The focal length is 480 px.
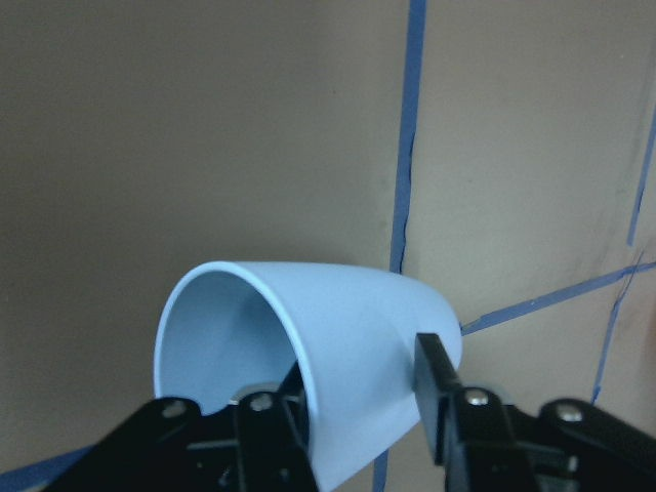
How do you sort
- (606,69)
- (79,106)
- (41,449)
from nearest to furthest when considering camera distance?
(79,106) < (41,449) < (606,69)

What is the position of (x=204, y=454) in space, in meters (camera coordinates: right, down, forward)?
(-0.026, 0.041, 0.093)

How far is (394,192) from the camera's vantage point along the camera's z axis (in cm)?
23.0

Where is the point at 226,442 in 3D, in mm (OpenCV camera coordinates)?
(-22, 40, 97)

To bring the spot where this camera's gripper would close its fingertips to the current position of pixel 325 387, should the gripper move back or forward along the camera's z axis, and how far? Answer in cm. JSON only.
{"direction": "back", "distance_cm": 4.2}

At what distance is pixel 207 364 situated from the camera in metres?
0.175

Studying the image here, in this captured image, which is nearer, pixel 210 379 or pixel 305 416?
pixel 305 416

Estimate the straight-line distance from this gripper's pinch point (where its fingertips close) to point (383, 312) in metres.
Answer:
0.021

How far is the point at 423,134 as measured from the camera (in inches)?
9.07

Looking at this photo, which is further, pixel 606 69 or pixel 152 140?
pixel 606 69

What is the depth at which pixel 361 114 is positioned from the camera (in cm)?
20.7

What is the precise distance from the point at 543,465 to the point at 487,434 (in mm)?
12

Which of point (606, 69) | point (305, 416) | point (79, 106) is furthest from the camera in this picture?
point (606, 69)

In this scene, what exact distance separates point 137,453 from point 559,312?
32.7 centimetres

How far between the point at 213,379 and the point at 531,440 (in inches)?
4.61

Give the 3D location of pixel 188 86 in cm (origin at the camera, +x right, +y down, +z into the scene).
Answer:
(-5.1, -5.4, 16.5)

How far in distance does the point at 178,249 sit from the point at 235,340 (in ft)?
0.132

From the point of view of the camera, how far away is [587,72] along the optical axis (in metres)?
0.291

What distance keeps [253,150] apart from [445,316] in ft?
0.318

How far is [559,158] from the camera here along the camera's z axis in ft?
0.978

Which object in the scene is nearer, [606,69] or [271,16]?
[271,16]

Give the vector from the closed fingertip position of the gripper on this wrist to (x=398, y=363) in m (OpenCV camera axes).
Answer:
(0.006, -0.006, -0.026)

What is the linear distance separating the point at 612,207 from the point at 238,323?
30.1 centimetres

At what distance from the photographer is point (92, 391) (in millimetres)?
175

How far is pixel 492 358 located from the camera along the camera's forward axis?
316mm

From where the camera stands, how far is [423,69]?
0.220 m

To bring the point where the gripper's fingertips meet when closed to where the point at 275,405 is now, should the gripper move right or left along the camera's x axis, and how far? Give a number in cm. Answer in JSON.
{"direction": "left", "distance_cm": 2.5}
